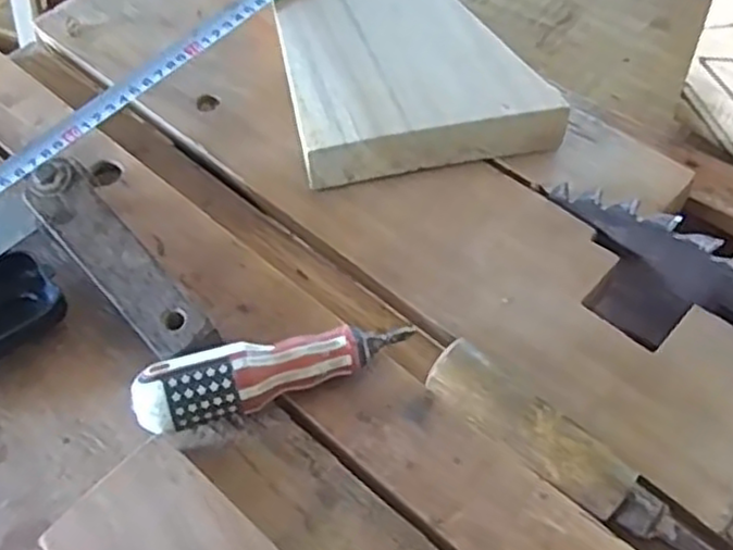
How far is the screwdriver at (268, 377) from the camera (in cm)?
38.6
